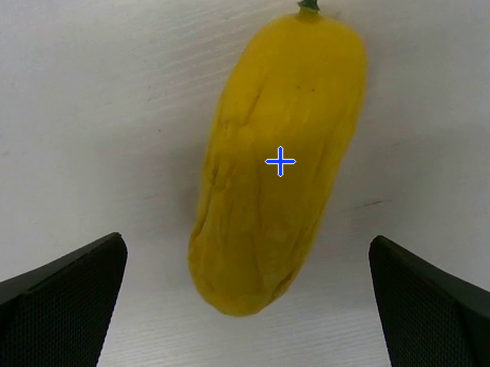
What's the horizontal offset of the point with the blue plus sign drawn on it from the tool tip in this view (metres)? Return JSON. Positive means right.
{"right_m": 0.011}

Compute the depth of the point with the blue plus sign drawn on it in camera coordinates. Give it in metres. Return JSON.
{"answer_m": 0.124}

